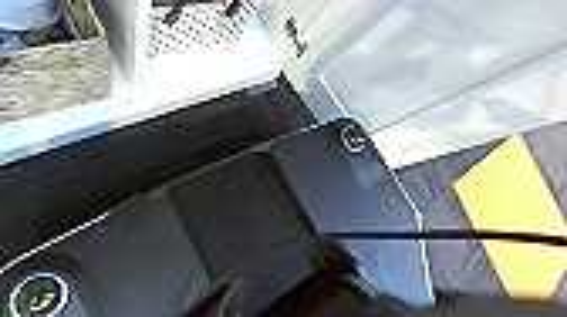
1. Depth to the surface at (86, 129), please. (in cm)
About 61.2 centimeters from the camera.
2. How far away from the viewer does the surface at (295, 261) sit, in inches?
Around 20.1 inches.
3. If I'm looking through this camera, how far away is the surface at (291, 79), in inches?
The depth is 32.7 inches.
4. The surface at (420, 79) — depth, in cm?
It's 58.2 centimeters away.
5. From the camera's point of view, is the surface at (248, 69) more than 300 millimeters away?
yes
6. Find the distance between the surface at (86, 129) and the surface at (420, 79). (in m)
Approximately 0.671 meters.
